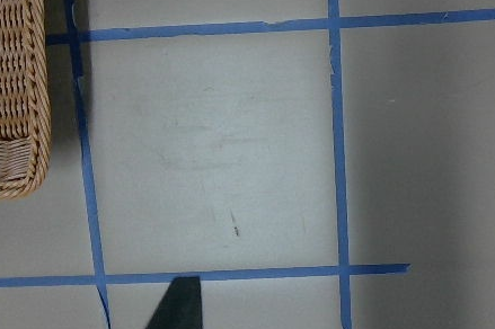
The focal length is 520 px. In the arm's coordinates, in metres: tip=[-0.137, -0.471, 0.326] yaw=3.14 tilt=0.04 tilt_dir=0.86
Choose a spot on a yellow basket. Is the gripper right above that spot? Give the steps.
Yellow basket: pixel (1, 108)
Going straight down, the gripper lands at: (338, 116)
Gap right in the picture: about -0.307 m
Gap up in the picture: about 0.013 m
Picture right, in the arm's axes = (cos(yaw), sin(yaw)) = (cos(3.14), sin(3.14)) = (-1.000, 0.002)
Picture up, in the arm's axes = (-sin(yaw), cos(yaw)) = (-0.002, -1.000)
Move = gap right * picture right + gap up * picture up = -0.307 * (-1.000, 0.002) + 0.013 * (-0.002, -1.000) = (0.307, -0.014) m
Goal = tip + move = (-0.137, -0.471) + (0.307, -0.014) = (0.170, -0.485) m
Distance to move = sqrt(0.307^2 + (-0.014)^2) = 0.307 m
Lined up (within 0.02 m)? 0.307 >= 0.02, so no
